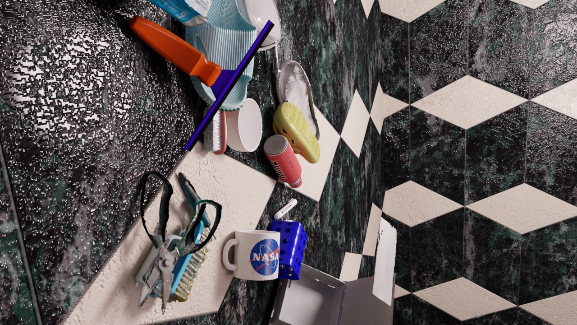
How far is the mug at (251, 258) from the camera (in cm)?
83.3
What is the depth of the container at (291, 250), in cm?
99.4
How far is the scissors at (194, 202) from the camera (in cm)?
69.9
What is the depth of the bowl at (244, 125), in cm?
80.6
